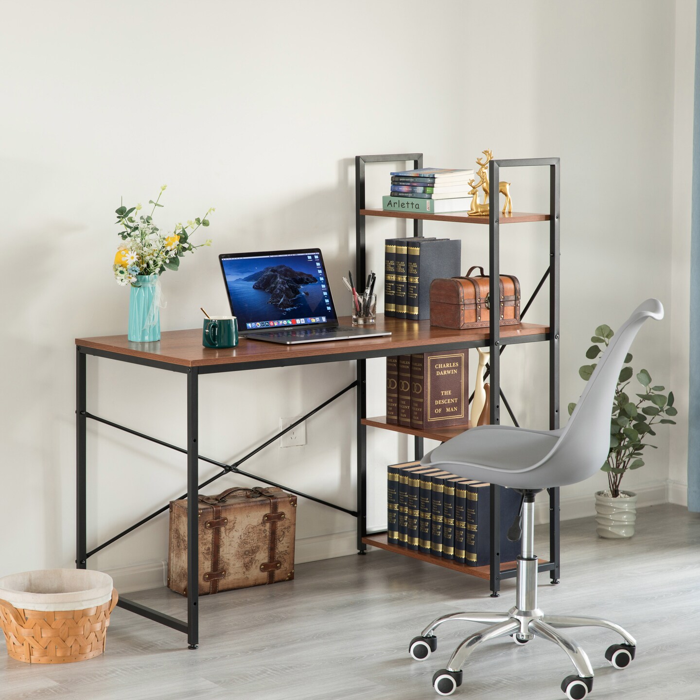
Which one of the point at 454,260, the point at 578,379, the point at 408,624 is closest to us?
the point at 408,624

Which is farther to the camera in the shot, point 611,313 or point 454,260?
point 611,313

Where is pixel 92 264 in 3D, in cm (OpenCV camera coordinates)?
(-75, -25, 528)

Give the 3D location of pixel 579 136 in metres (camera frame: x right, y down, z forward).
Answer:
(0.88, -0.81, 6.87)

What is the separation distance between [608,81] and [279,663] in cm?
322

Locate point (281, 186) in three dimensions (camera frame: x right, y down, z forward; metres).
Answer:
(-0.22, -0.52, 5.79)

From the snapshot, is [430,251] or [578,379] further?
[578,379]

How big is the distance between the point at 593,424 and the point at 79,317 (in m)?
1.80

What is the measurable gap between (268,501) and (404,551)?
59 cm

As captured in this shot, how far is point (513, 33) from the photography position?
649cm

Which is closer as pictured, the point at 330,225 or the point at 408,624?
the point at 408,624

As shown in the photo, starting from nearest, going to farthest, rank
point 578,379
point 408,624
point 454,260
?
point 408,624 < point 454,260 < point 578,379

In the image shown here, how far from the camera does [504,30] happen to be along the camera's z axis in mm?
6449

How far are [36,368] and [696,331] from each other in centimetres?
286

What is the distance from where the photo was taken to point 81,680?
4384 mm

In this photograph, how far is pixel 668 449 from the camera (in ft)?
24.9

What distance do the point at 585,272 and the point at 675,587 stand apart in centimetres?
178

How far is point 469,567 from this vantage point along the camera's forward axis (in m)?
5.61

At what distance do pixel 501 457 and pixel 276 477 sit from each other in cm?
180

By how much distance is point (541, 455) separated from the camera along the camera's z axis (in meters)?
4.28

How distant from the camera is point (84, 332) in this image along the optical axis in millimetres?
5291

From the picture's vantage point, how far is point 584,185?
693cm

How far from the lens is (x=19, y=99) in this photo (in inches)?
196
